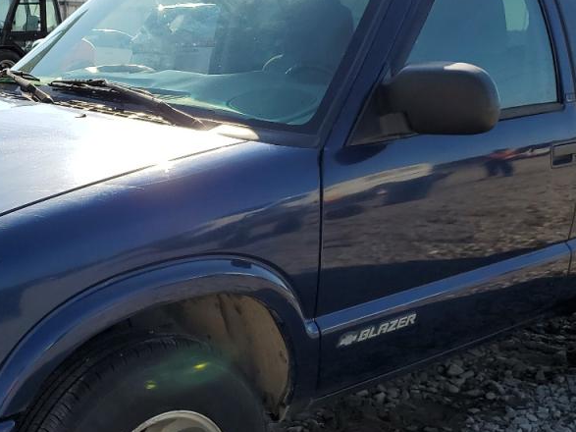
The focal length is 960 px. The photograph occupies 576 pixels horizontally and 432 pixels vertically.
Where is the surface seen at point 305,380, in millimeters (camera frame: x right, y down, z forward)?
(52, 491, 2870)

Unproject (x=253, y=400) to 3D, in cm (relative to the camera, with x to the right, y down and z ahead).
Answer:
(-9, 50, 262)

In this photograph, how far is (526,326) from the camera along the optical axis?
3.89m

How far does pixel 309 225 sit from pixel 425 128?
46cm

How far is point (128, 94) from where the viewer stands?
124 inches

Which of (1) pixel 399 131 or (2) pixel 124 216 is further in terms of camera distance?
(1) pixel 399 131

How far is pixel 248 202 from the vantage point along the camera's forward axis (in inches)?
103

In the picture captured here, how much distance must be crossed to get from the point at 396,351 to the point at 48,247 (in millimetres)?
1391

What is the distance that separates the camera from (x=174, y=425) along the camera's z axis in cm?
247

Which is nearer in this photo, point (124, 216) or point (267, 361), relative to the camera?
point (124, 216)

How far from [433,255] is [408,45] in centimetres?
68

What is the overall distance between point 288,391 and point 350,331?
0.27m

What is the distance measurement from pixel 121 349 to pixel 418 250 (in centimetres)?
118

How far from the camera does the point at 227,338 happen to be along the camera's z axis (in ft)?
9.38

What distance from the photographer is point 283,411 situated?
289cm

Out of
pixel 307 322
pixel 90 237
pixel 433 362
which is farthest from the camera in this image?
pixel 433 362

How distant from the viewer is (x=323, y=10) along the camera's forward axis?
3.20 meters

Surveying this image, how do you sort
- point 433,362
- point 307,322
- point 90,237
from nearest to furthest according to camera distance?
point 90,237 → point 307,322 → point 433,362

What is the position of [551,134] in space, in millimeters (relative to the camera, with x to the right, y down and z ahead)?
(960, -296, 3650)

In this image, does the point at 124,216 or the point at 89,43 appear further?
the point at 89,43

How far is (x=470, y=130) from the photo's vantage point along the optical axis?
2864 millimetres

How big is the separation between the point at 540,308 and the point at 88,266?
7.22ft

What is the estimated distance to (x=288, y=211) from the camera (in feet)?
8.85
